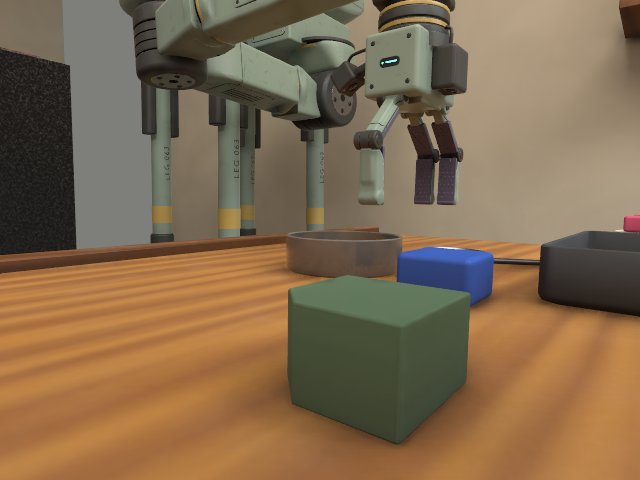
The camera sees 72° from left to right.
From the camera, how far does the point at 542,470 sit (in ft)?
0.321

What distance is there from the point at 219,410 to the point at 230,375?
24 millimetres

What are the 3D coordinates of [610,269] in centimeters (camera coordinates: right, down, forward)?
(15.4, 1.6, 23.4)

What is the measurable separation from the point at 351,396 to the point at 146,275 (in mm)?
252

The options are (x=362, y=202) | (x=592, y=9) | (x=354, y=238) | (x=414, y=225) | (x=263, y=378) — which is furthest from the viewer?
(x=414, y=225)

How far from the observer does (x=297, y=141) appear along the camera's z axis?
1633mm

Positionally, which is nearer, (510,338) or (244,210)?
(510,338)

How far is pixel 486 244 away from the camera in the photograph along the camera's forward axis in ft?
1.951

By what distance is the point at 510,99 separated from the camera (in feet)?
3.865

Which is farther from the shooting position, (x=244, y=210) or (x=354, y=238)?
(x=244, y=210)

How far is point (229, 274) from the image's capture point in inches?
13.20

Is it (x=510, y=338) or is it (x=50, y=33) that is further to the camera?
(x=50, y=33)

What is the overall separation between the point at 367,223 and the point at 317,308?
1.366 metres

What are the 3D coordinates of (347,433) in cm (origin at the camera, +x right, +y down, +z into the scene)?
(0.7, 4.9, 11.2)

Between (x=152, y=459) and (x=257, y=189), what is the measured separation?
5.605 feet

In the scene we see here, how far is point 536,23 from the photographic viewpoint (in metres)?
1.129

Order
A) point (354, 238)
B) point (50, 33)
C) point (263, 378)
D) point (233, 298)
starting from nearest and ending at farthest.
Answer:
point (263, 378)
point (233, 298)
point (354, 238)
point (50, 33)

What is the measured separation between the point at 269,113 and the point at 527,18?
0.930 m

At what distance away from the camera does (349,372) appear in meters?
0.113

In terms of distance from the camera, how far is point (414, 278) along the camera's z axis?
255 mm

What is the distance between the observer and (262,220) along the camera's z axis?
69.68 inches

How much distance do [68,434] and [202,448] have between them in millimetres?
35

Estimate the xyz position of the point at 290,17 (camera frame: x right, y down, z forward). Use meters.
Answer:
(-0.032, -0.240, 0.477)
